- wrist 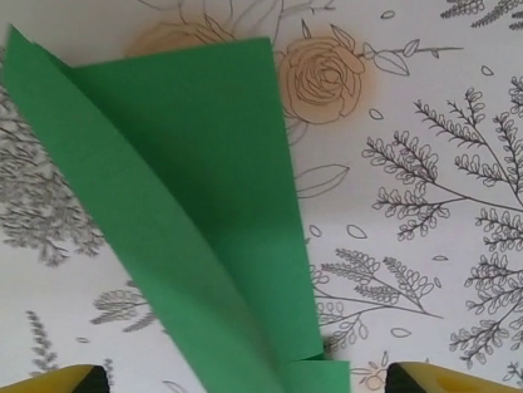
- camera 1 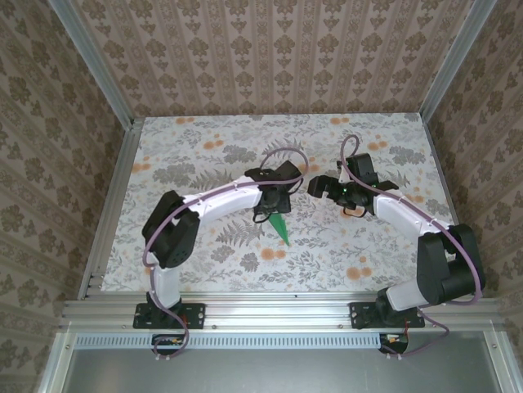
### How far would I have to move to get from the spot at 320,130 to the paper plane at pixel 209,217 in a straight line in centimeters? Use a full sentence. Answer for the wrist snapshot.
The distance separating the spot at 320,130 and the paper plane at pixel 209,217 is roughly 4.3 centimetres.

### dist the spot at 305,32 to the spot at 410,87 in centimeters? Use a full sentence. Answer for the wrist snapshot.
The estimated distance from the spot at 410,87 to the spot at 305,32 is 3.7 centimetres.

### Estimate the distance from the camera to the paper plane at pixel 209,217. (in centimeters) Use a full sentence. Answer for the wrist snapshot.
The paper plane at pixel 209,217 sits 14.8 centimetres from the camera.

